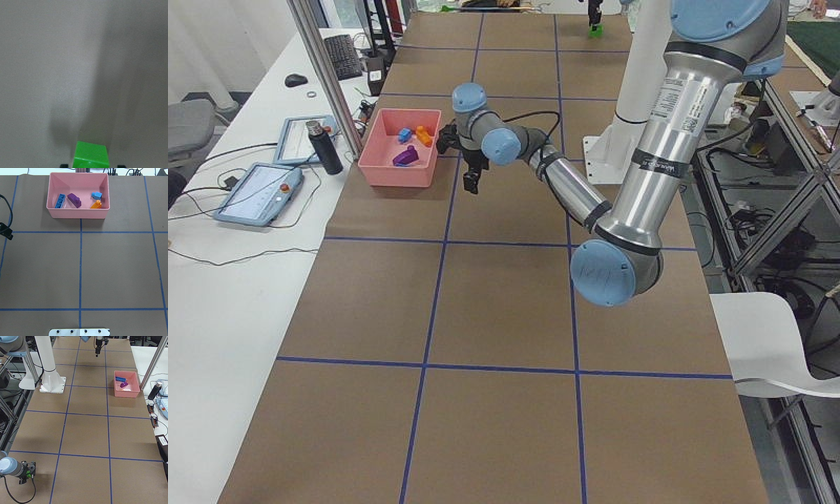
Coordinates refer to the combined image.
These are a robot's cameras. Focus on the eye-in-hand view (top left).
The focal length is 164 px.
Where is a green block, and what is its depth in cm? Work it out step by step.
Position in the image: (91, 155)
Edge pixels: (74, 155), (107, 155)
Size in pixels = 107 − 74 = 33 px
Physical size ≈ 3.2 cm
Distance = focal length × physical size / size in pixels = 164 × 3.2 / 33 = 15.9 cm
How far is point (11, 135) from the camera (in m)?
0.184
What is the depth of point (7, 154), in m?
0.185
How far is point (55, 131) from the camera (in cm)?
18.0
